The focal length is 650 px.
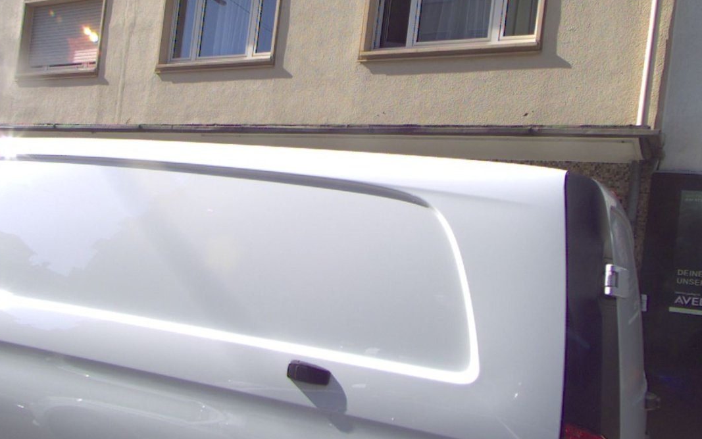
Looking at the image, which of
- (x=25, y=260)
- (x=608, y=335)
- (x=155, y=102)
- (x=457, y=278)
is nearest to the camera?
(x=608, y=335)

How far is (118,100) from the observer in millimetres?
10813

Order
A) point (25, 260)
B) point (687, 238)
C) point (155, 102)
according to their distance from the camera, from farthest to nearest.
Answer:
1. point (155, 102)
2. point (687, 238)
3. point (25, 260)

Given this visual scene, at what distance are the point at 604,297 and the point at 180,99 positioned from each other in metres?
9.48

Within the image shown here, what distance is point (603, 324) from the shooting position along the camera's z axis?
154cm

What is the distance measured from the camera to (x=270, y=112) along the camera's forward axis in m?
9.37

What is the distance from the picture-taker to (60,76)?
11.5 meters

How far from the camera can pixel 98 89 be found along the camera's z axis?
1110cm

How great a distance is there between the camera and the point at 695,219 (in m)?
6.83

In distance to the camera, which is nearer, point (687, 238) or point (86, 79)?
point (687, 238)

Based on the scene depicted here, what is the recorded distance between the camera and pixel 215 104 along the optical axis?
983 centimetres

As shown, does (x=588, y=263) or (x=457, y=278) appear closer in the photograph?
(x=588, y=263)

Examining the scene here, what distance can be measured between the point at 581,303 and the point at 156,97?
32.3 feet

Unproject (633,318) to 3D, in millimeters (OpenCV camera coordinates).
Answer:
(660, 227, 1581)

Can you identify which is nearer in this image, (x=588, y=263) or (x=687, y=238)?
(x=588, y=263)

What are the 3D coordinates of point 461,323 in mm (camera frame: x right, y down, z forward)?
(275, 255, 1658)

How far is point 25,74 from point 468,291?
12.8 metres

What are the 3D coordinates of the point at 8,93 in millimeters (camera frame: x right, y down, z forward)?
(-6647, -2331, 12215)

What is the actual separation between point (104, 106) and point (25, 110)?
217cm

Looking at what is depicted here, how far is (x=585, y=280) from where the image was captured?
154 cm

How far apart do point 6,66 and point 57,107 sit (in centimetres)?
185

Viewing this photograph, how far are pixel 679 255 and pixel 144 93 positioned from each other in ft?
26.2

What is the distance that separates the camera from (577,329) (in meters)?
1.52
